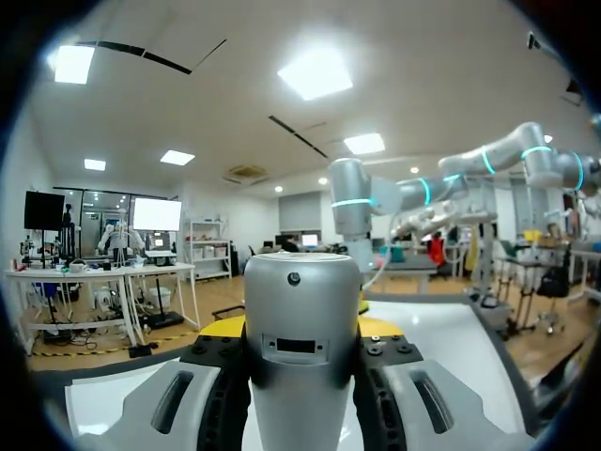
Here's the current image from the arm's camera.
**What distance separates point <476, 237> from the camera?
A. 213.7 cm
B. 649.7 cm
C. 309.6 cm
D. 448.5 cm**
C. 309.6 cm

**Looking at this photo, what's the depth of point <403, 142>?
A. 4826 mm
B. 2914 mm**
B. 2914 mm

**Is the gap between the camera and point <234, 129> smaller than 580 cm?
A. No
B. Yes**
B. Yes

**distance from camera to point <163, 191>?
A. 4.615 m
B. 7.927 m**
A. 4.615 m

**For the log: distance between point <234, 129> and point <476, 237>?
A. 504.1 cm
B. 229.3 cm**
A. 504.1 cm

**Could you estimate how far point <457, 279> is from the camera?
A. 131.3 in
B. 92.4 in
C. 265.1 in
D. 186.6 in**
A. 131.3 in

